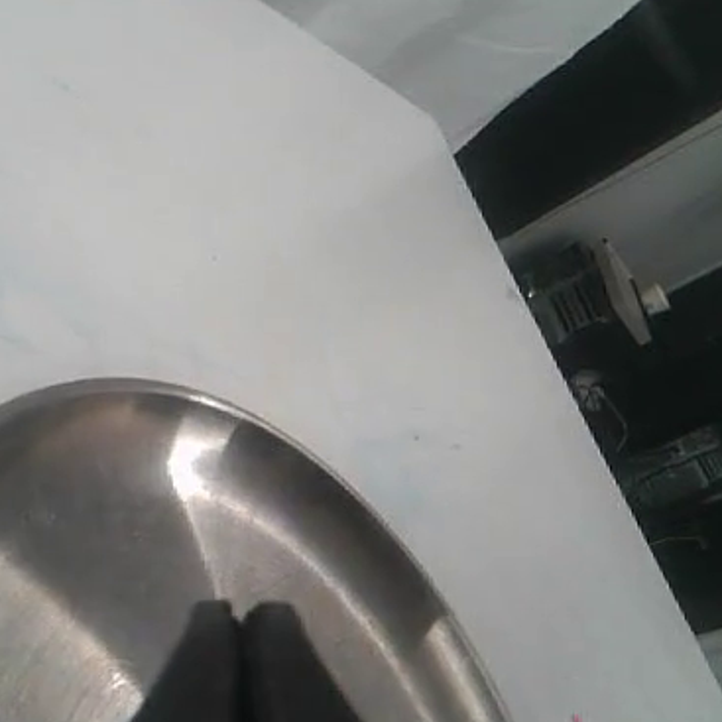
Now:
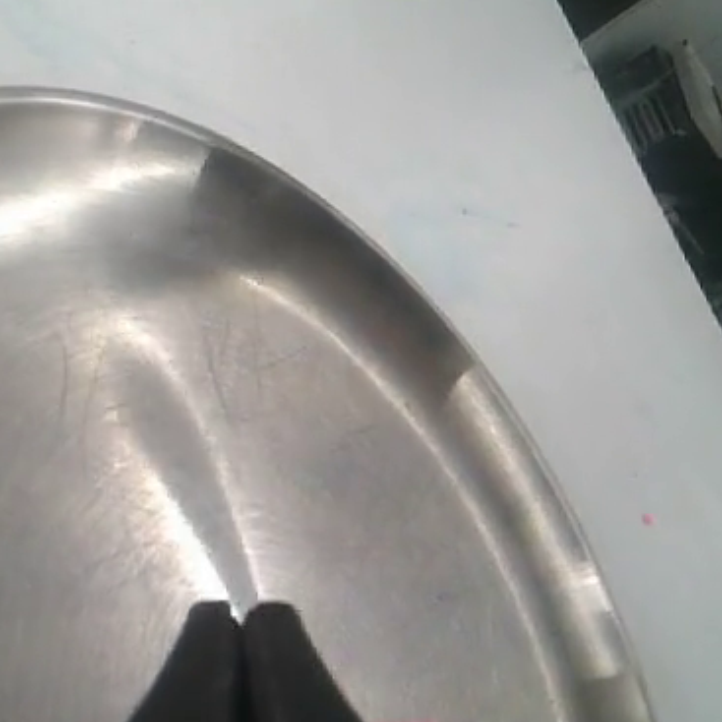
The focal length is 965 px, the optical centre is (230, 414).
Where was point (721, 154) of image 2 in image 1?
[640, 341]
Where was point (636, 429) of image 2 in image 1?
[566, 635]
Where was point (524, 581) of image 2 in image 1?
out of view
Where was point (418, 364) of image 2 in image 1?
[381, 590]
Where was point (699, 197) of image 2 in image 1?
[622, 377]
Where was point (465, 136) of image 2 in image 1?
[415, 368]
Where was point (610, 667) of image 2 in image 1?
out of view
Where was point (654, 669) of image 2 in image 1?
out of view
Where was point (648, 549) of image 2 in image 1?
out of view
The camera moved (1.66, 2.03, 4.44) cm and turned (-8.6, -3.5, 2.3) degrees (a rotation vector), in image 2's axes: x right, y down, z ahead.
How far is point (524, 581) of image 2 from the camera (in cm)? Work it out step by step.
Same point in image 1: out of view, so can't triangulate
Depth by eye ~ 25.9 cm
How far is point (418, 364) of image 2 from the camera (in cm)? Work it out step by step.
Same point in image 1: (381, 590)
Lens distortion: small
With the camera's turn undone = (381, 590) rotated by (8.6, 3.5, -2.3) degrees = (443, 437)
Shift in y = 437 - 364 = 73 px
Pixels from centre = 437 - 414 = 23 px
Depth = (focal length * move down - pixels from centre * move ahead) / shift = (965 * 2.03 - 23 * 4.44) / 73 = (1958.95 - 102.12) / 73 = 1856.83 / 73 = 25.4 cm
